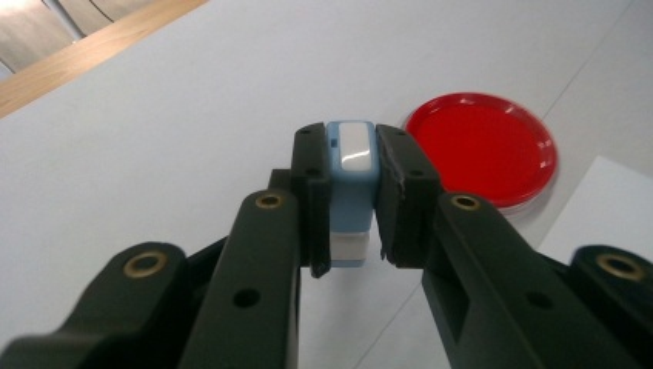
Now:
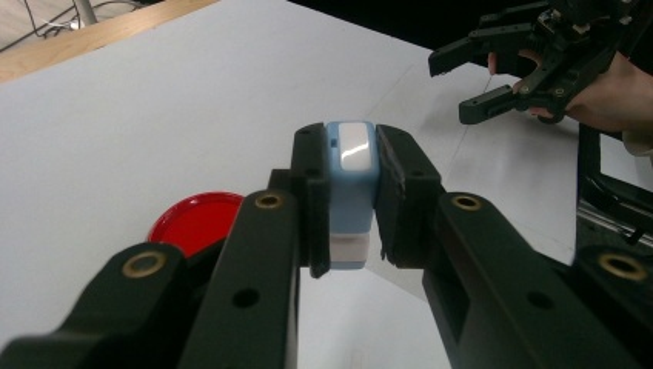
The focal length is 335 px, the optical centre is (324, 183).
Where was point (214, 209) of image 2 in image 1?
[467, 112]
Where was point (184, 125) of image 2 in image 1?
[390, 29]
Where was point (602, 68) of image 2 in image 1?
out of view
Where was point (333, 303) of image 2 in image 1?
[648, 231]
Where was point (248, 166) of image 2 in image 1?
[479, 71]
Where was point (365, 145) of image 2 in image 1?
moved
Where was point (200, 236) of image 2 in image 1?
[460, 140]
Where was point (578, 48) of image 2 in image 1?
out of view
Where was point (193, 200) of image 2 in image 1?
[441, 101]
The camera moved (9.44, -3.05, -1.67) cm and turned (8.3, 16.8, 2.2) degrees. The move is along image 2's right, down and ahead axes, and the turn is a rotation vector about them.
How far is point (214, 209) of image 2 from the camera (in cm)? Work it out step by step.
Same point in image 1: (467, 112)
Lens distortion: small
With the camera's turn undone = (467, 112) rotated by (-8.3, -16.8, -2.2) degrees = (358, 162)
Disparity in x = 358 - 214 = 144 px
Pixels from centre = 358 - 324 = 34 px
Depth = (focal length · move right - pixels from centre · move ahead) / disparity = (335 · 9.44 - 34 · (-1.67)) / 144 = (3162.4 - (-56.78)) / 144 = 3219.18 / 144 = 22.4 cm
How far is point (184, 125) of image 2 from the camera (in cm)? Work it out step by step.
Same point in image 1: (390, 29)
Lens distortion: small
With the camera's turn undone = (390, 29) rotated by (-8.3, -16.8, -2.2) degrees = (285, 86)
Disparity in x = 285 - 184 = 101 px
Pixels from centre = 285 - 324 = -39 px
Depth = (focal length · move right - pixels from centre · move ahead) / disparity = (335 · 9.44 - (-39) · (-1.67)) / 101 = (3162.4 - 65.13) / 101 = 3097.27 / 101 = 30.7 cm
